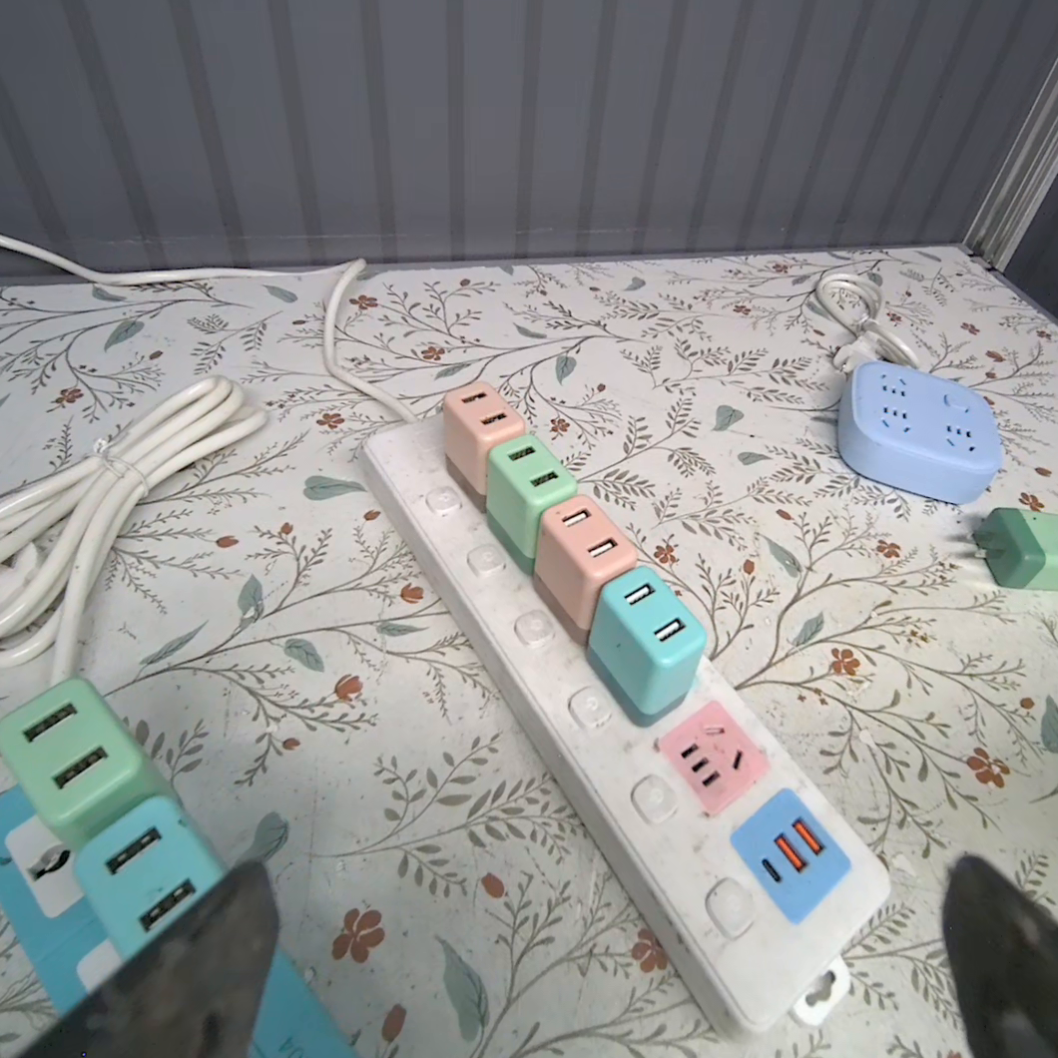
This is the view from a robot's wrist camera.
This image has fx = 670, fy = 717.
The white power strip sits twenty-two centimetres from the camera.
The teal cube plug at column 1029, row 541 sits thirty-eight centimetres from the camera.
The blue socket block at column 650, row 641 sits twenty-four centimetres from the camera.
The free pink socket at column 710, row 749 sits twenty-seven centimetres from the camera.
Edge to edge, the free pink socket at column 710, row 749 spans three centimetres.
